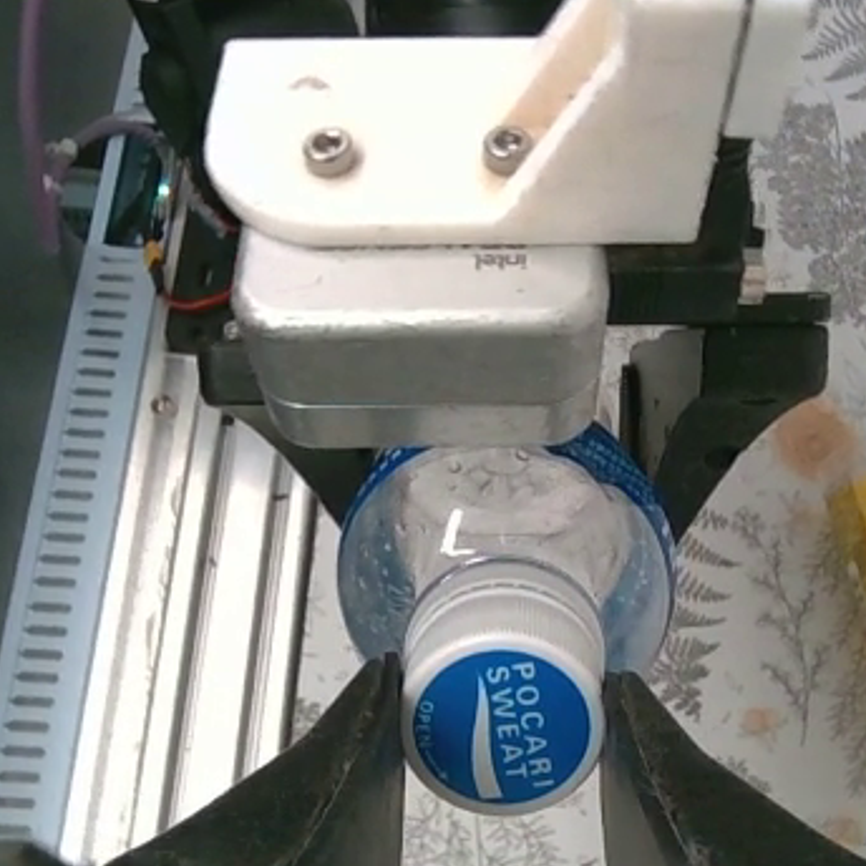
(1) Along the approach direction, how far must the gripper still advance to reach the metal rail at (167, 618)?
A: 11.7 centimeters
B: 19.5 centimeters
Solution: B
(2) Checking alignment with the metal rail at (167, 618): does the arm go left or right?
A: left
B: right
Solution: A
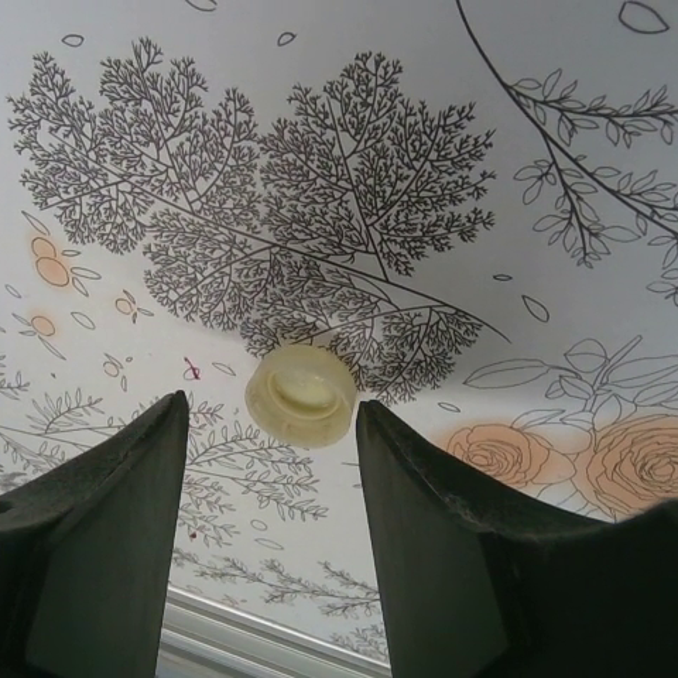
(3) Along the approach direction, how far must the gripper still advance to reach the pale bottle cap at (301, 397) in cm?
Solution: 0.8 centimeters.
